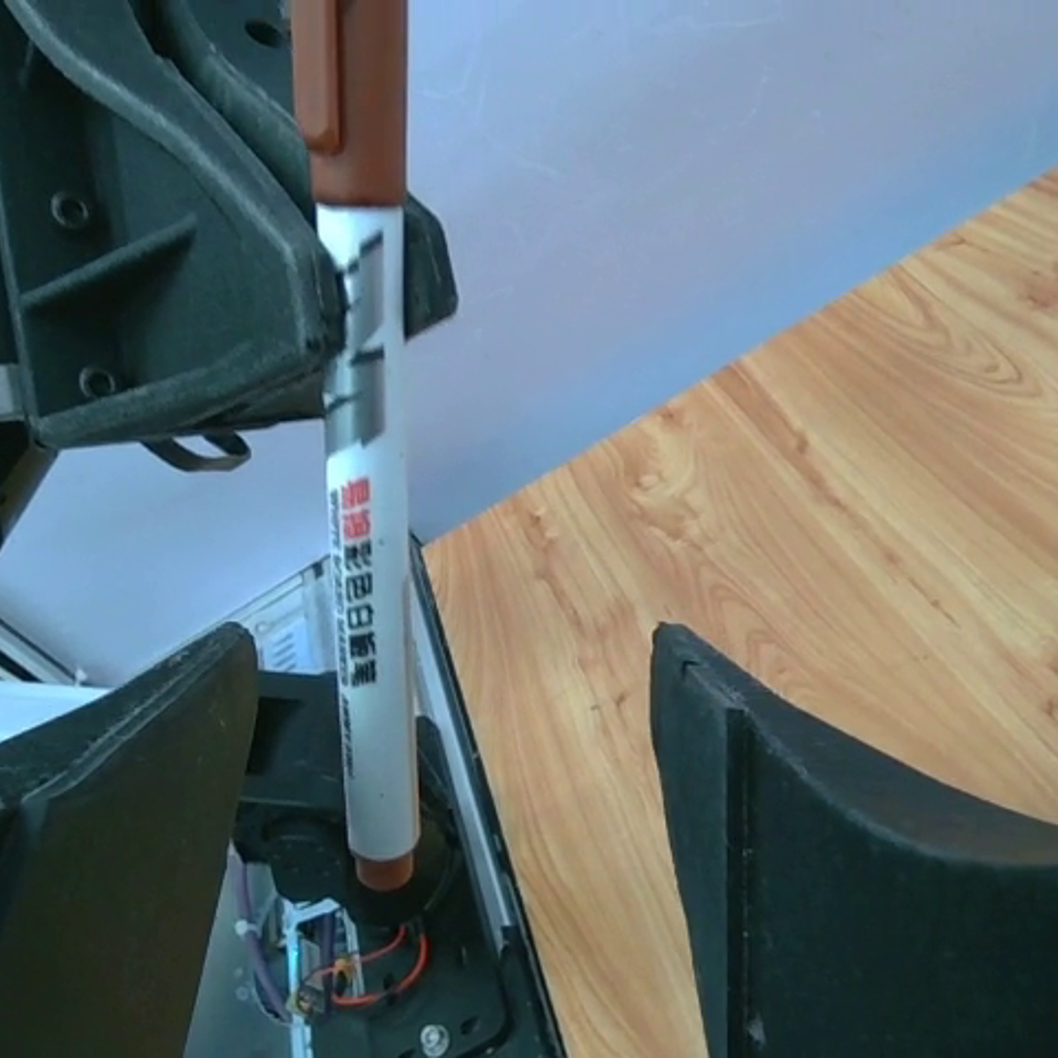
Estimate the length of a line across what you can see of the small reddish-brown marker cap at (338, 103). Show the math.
Physical span ≈ 1.2 cm
Edges: (296, 103), (406, 103)
Span in pixels = 406 - 296 = 110 px
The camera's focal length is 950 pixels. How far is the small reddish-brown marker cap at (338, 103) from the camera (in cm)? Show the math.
Distance from the camera = focal length * physical span / span in pixels = 950 * 1.2 / 110 = 10.4 cm
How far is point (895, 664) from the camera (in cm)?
45.6
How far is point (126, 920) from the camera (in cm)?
9.1
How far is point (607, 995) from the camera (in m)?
0.418
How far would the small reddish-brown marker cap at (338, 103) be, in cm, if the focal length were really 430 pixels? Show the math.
Distance from the camera = focal length * physical span / span in pixels = 430 * 1.2 / 110 = 4.7 cm
